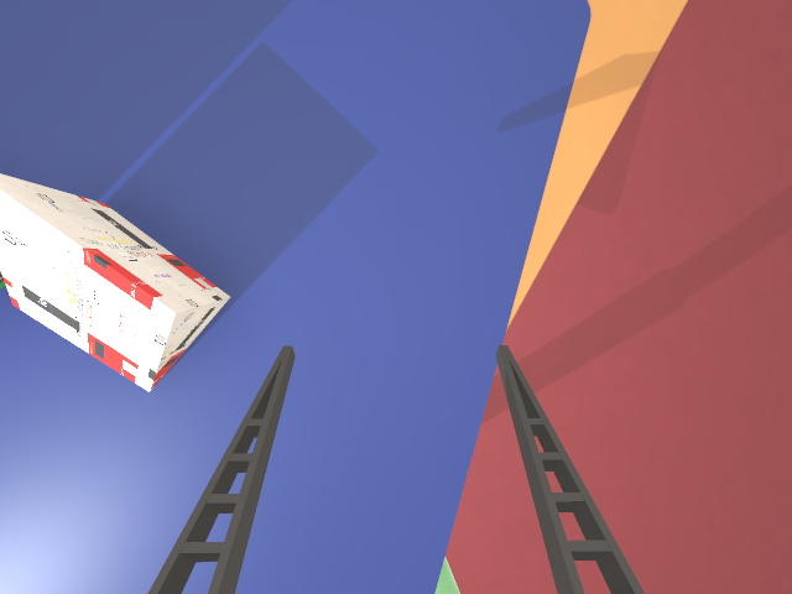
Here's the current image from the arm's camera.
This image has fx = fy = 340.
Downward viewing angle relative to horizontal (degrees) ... 78
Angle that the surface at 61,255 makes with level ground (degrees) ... 46
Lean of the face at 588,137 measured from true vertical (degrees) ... 90
